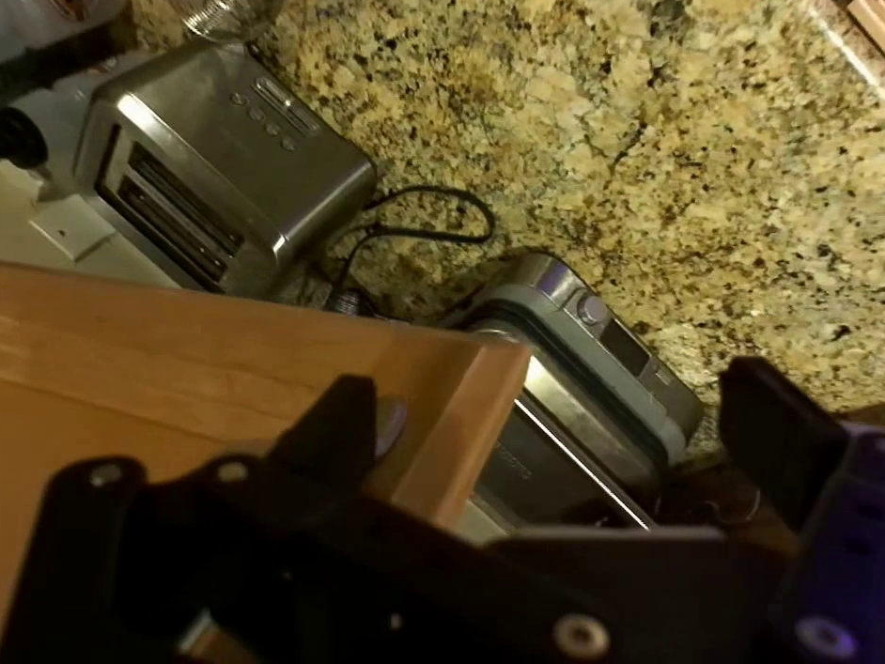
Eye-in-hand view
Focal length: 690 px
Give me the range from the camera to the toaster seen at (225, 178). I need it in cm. Looks like 68.4 centimetres.
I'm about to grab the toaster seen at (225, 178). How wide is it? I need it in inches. It measures about 10.0 inches.
